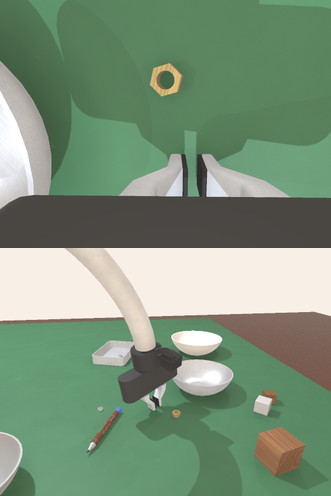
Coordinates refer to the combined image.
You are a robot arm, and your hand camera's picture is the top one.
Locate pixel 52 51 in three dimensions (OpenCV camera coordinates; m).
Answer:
(-0.072, -0.046, 0.134)

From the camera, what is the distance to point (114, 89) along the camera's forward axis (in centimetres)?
13.1

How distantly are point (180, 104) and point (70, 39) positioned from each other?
0.260ft

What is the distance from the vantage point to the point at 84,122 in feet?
0.461

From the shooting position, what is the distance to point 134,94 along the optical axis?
0.129 metres

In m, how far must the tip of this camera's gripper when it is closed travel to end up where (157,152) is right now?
0.024

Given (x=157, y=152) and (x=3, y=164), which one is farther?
(x=3, y=164)

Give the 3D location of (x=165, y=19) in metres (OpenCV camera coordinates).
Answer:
(0.000, -0.058, 0.116)

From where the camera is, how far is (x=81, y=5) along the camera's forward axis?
0.406 ft

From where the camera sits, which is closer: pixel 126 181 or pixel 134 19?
pixel 134 19

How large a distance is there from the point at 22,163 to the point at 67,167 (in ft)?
0.111

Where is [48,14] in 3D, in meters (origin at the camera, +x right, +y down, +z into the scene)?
(-0.072, -0.068, 0.129)

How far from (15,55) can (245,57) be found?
0.479 ft

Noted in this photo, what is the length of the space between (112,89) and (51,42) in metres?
0.049

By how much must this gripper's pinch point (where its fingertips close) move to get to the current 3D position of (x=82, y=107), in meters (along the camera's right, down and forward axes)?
(-0.070, -0.038, 0.011)

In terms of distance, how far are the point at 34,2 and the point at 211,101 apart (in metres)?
0.124

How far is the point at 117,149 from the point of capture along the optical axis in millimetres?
140

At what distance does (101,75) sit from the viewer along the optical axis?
0.131 meters

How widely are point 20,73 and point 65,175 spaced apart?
7.7cm

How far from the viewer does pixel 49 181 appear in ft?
0.380

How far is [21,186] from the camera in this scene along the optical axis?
0.511 feet

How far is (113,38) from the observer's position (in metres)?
0.124
